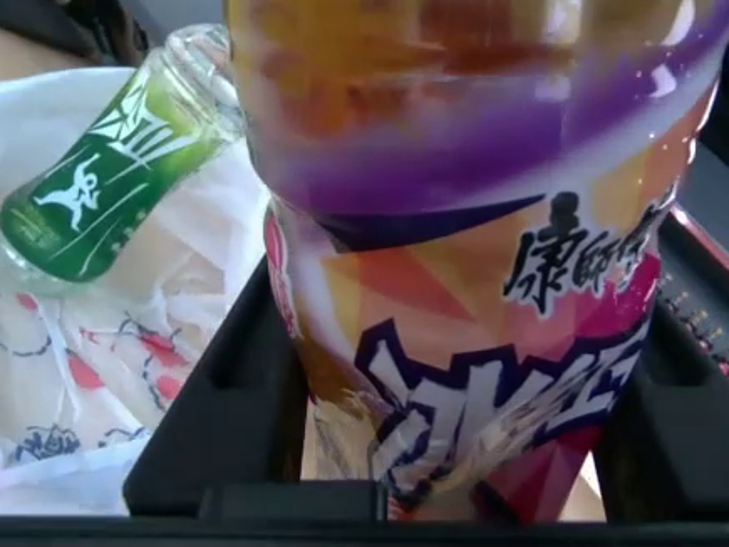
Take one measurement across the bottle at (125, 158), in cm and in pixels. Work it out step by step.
True size ≈ 5.4 cm
Edges: (93, 125), (162, 197)
Size in pixels = √((162 - 93)² + (197 - 125)²) = 100 px
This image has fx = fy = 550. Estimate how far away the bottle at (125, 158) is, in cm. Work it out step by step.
Depth = focal length × true size / size in pixels = 550 × 5.4 / 100 = 29.7 cm
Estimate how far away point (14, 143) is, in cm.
32.1
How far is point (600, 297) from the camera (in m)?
0.069
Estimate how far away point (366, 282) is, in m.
0.066
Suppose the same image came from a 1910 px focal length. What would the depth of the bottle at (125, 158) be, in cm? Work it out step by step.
Depth = focal length × true size / size in pixels = 1910 × 5.4 / 100 = 103.1 cm
